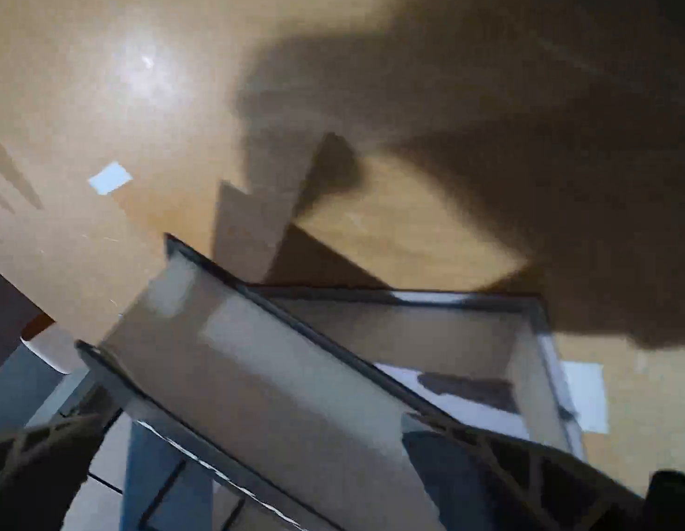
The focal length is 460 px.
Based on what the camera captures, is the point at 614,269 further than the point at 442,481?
Yes

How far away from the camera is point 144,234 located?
0.24m

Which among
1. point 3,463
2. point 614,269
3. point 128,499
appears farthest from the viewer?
point 128,499

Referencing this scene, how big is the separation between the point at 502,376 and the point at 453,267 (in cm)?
3.7

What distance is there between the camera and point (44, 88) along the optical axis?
0.17m

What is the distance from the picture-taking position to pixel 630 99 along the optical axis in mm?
85

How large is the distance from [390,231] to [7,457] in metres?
0.12

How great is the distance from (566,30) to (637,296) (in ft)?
0.23

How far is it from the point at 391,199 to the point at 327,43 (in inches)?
1.85

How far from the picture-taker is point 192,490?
428mm

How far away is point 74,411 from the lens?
10.083 ft

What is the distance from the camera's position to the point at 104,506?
7.079 ft

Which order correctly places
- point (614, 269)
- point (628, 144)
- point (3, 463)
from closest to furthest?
point (3, 463) < point (628, 144) < point (614, 269)

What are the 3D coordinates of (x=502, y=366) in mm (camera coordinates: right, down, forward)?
(43, 26, 124)

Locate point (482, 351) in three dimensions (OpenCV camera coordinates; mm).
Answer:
(40, 24, 131)

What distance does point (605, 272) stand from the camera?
4.63 inches

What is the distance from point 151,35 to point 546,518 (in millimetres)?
151

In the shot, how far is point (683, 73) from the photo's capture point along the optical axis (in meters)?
0.08

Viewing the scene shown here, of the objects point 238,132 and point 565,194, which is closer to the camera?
point 565,194

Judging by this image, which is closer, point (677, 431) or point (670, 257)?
point (670, 257)

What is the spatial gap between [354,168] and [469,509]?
9.1 cm

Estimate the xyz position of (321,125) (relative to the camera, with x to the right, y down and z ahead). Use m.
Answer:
(-0.005, -0.039, 0.125)

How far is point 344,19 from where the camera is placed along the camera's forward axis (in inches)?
3.90
